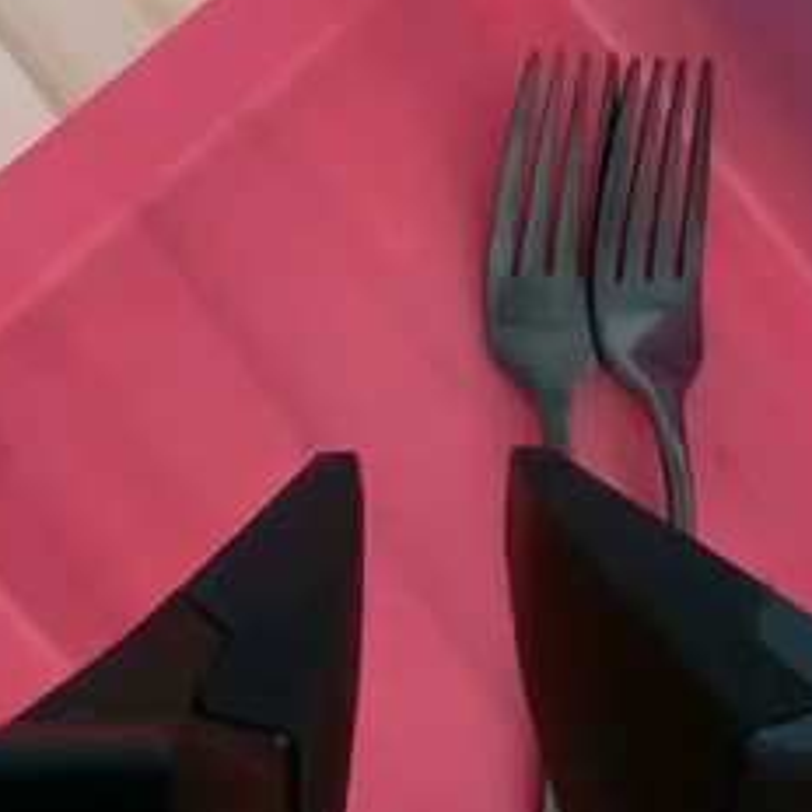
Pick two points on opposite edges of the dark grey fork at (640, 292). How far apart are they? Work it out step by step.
Actual span ≈ 2.3 cm
Edge pixels: (593, 291), (698, 295)
Apparent span = √((698 - 593)² + (295 - 291)²) = 105 px
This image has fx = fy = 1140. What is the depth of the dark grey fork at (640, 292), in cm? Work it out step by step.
Depth = focal length × actual span / apparent span = 1140 × 2.3 / 105 = 25.0 cm
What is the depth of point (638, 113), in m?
0.229
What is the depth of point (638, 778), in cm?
7.7
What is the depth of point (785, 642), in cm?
6.8
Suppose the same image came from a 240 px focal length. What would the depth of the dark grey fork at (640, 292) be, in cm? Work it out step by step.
Depth = focal length × actual span / apparent span = 240 × 2.3 / 105 = 5.3 cm
